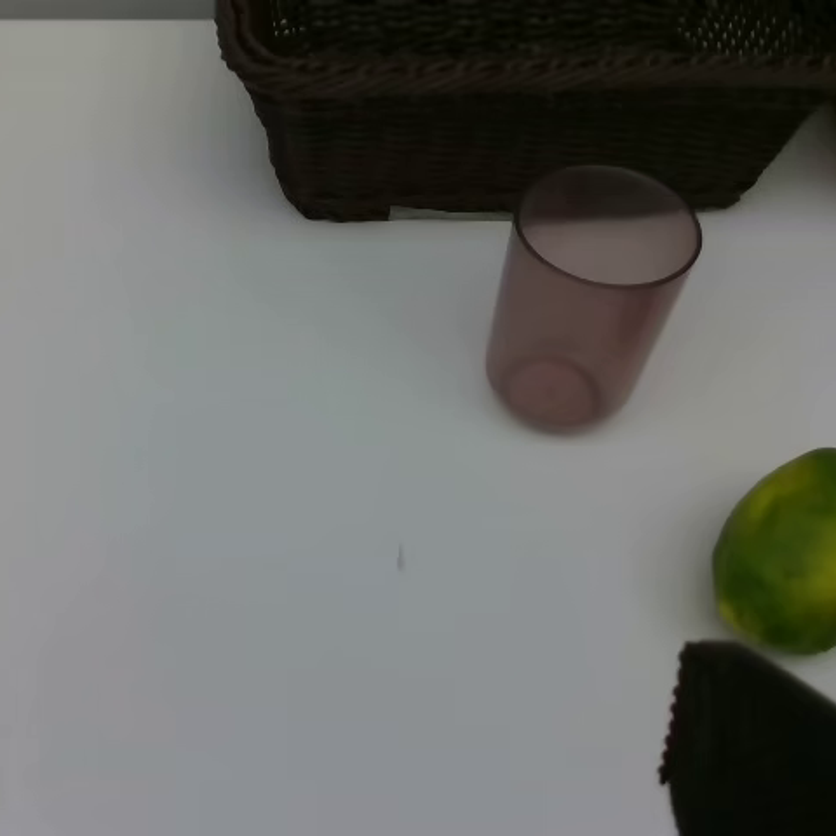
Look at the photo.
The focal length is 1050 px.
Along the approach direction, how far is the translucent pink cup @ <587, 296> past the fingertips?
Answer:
~0.257 m
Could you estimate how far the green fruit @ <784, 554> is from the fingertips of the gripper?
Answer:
~0.271 m
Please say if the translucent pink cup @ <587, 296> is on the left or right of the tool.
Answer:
right
